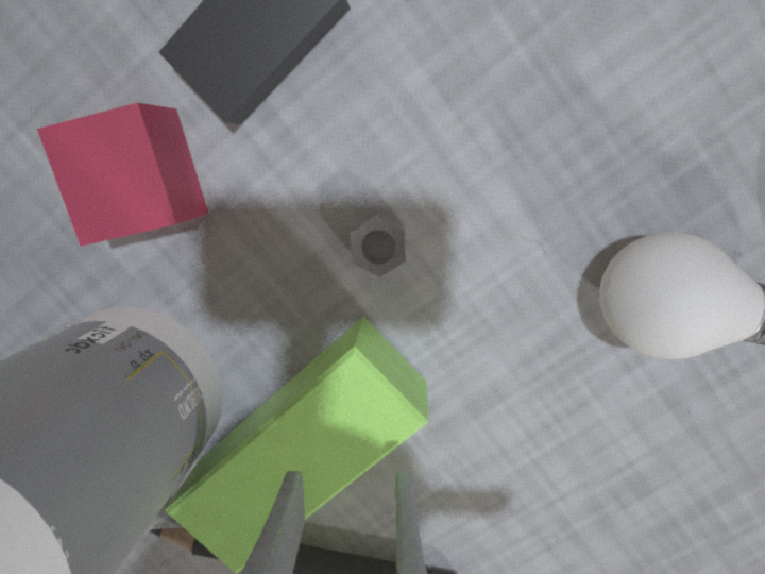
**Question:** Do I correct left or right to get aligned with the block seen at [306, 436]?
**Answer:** Left

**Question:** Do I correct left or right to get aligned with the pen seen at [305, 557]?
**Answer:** Left

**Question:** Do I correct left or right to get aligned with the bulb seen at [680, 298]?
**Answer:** Right

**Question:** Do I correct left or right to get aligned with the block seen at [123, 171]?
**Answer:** Left

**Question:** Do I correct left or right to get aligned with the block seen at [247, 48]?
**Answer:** Left

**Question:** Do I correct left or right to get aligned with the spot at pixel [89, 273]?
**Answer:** Left

